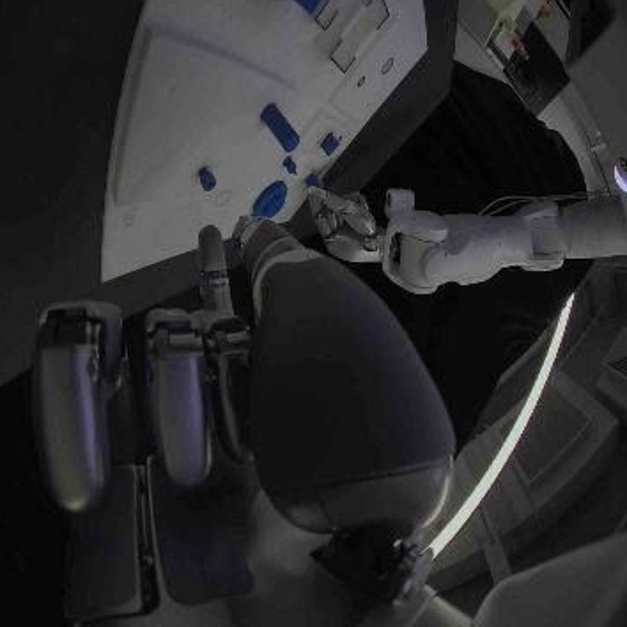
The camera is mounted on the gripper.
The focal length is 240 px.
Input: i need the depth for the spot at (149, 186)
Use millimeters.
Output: approximately 142 mm
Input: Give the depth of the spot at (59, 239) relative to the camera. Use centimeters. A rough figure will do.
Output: approximately 12 cm
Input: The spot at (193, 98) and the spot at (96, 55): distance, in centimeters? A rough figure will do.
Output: approximately 7 cm
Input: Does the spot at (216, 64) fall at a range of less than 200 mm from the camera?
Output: yes
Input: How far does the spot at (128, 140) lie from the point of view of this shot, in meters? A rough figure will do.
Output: approximately 0.10 m
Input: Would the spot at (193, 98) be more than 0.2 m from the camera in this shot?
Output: no
